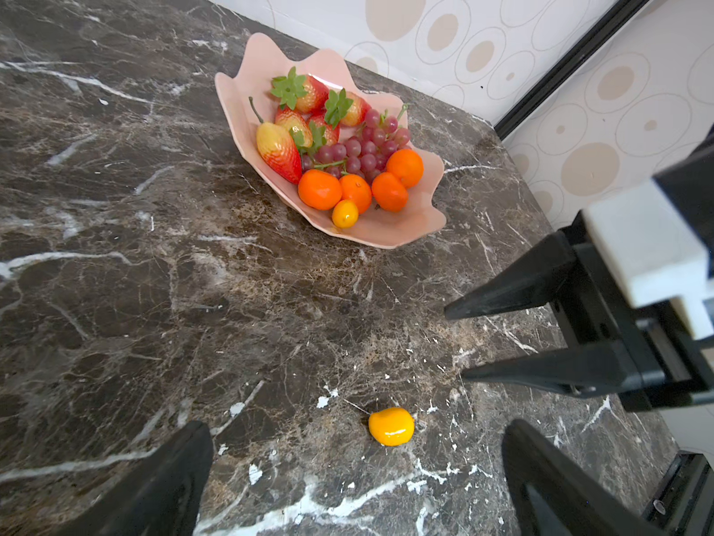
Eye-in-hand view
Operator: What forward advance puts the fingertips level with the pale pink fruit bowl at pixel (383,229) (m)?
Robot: 0.238 m.
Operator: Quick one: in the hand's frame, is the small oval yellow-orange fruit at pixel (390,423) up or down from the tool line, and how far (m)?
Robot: The up/down move of the end effector in its own frame that lines it up with the small oval yellow-orange fruit at pixel (390,423) is 0.120 m down.
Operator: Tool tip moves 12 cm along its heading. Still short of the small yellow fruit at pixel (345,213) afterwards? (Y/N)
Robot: Y.
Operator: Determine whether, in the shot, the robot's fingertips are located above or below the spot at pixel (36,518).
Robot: The robot's fingertips appear above the spot at pixel (36,518) in the shot.
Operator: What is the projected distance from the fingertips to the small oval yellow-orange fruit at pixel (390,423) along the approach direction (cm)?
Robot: 9.8 cm along the approach axis.
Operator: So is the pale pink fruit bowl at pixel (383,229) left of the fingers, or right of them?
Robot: Right, as far as I can tell.
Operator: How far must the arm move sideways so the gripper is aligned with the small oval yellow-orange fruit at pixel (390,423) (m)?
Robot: For the small oval yellow-orange fruit at pixel (390,423): 0.030 m to the right.
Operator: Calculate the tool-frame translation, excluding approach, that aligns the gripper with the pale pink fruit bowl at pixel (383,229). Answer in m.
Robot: To center the pale pink fruit bowl at pixel (383,229) on the tool axis, the gripper moves 0.034 m to the right and 0.021 m down.
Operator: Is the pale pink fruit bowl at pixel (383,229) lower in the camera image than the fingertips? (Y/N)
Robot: N.
